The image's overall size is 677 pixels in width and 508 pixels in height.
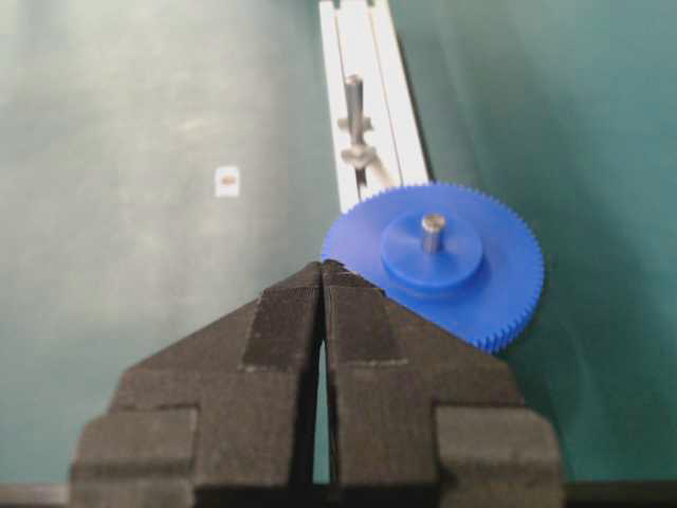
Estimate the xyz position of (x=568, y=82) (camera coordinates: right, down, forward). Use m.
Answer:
(0.194, -0.150, 0.568)

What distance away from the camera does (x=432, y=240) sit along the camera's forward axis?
1.197 feet

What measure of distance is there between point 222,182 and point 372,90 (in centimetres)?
13.7

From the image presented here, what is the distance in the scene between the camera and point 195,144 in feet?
1.777

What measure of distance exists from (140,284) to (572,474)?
0.286m

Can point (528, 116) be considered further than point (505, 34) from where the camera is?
No

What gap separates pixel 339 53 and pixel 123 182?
0.681 ft

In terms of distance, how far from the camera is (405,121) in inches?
19.91

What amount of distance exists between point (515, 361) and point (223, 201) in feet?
0.766

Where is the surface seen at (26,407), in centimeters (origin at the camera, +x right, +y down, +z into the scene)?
(-17.8, 8.3, 39.7)

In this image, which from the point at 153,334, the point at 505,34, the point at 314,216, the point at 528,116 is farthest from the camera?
the point at 505,34

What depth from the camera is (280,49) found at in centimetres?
62.1

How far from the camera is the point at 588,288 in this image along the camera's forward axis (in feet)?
1.414

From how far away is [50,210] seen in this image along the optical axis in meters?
0.503

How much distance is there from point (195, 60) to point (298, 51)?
0.307ft

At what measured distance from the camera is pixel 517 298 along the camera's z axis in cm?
36.4

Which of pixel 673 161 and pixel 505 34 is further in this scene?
pixel 505 34

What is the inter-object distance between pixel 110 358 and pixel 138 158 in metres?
0.184

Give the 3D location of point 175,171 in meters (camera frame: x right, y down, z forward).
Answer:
(-0.121, -0.070, 0.523)

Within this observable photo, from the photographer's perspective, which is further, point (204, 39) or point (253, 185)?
point (204, 39)

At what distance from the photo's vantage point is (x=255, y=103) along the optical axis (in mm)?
572

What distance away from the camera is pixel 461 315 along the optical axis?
361mm

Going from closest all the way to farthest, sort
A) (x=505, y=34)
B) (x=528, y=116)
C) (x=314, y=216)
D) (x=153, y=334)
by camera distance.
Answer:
(x=153, y=334)
(x=314, y=216)
(x=528, y=116)
(x=505, y=34)
